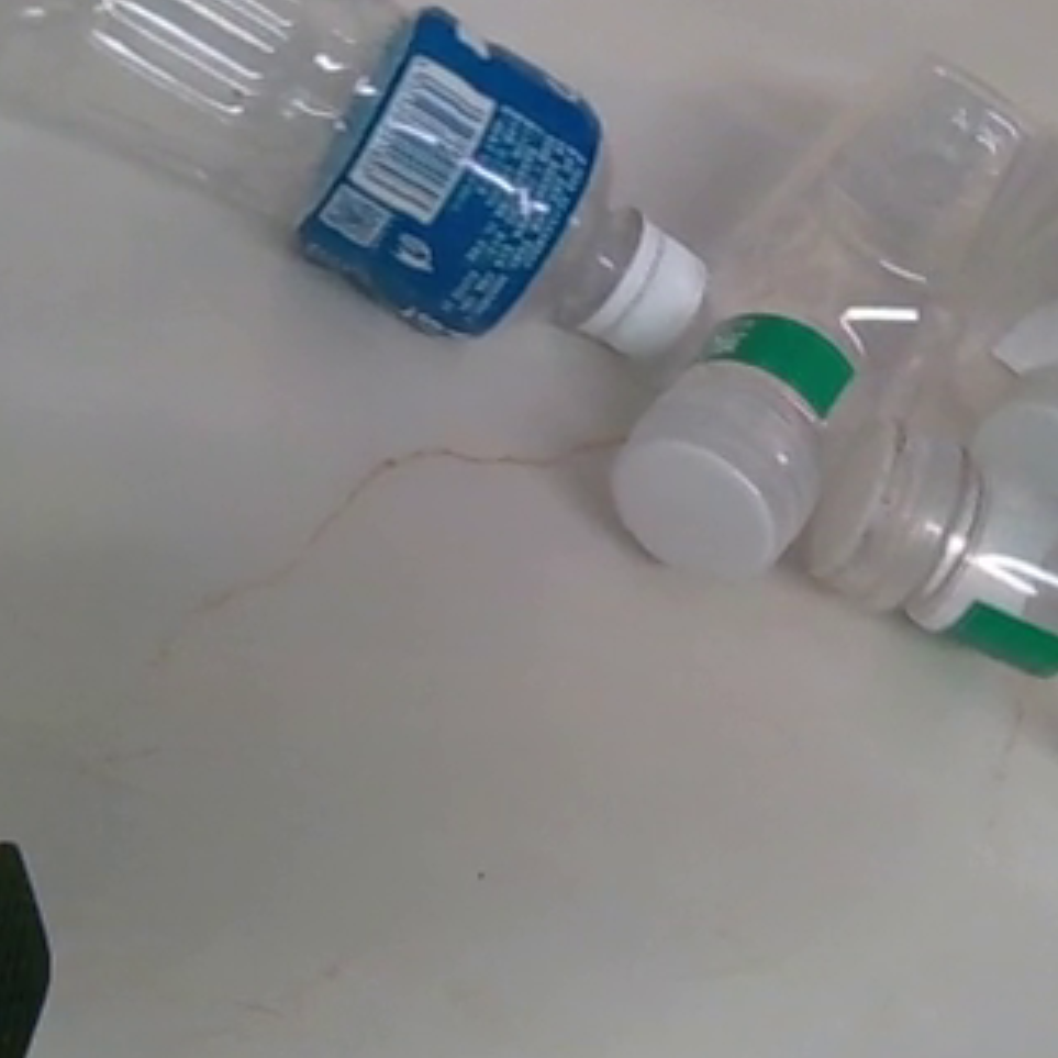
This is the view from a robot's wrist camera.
### Do you think the blue label is narrow enough for the gripper fingers if they open to 10 cm? Write 1 for yes and 0 for no.
1

### Compared with the blue label, is the blue-labelled bottle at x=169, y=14 further right or left in the photo?
Left

